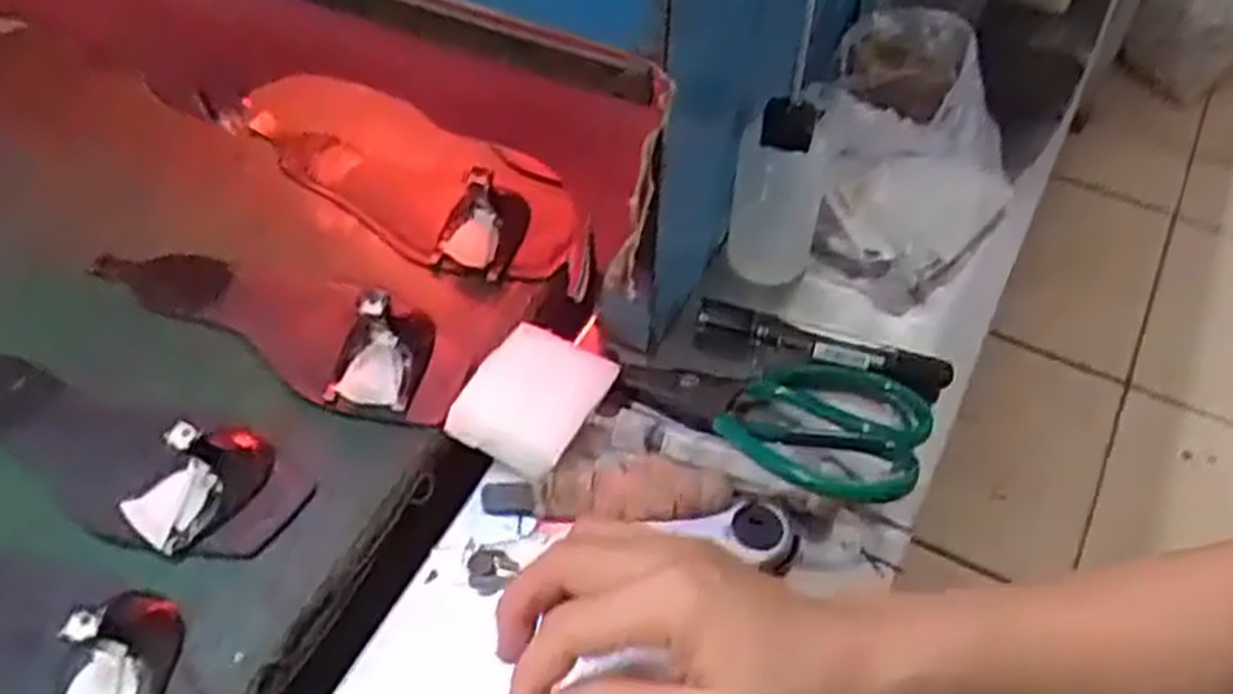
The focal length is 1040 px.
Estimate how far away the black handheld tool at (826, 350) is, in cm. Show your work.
Opposite edges: (699, 305), (950, 384)
Actual span across the view ≈ 13.9 cm
Span in the image = sqrt((950 - 699)^2 + (384 - 305)^2) = 263 px
Depth = focal length * actual span / span in the image = 1040 * 13.9 / 263 = 55.0 cm
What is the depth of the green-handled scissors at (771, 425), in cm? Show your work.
Opposite edges: (618, 378), (919, 462)
Actual span across the view ≈ 15.6 cm
Span in the image = sqrt((919 - 618)^2 + (462 - 378)^2) = 313 px
Depth = focal length * actual span / span in the image = 1040 * 15.6 / 313 = 51.8 cm
